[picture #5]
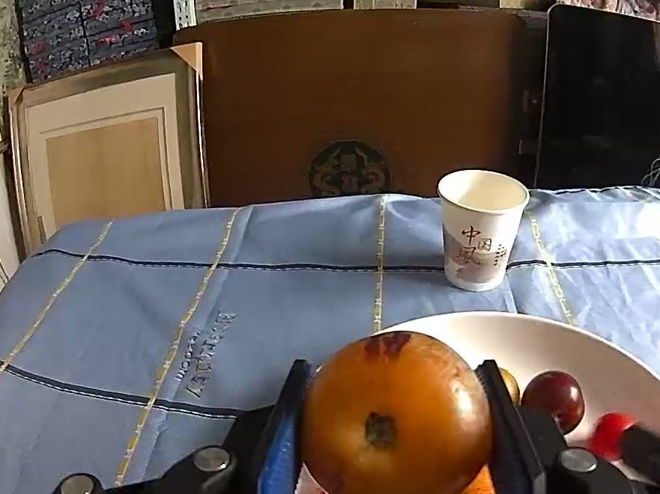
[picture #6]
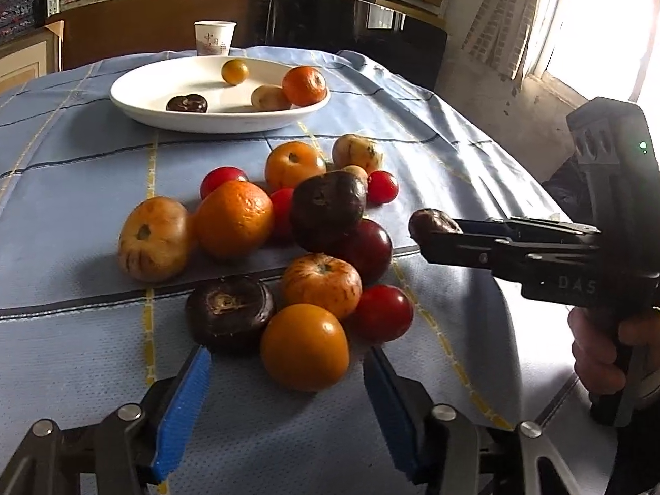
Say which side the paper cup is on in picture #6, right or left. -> left
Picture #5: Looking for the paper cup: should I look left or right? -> right
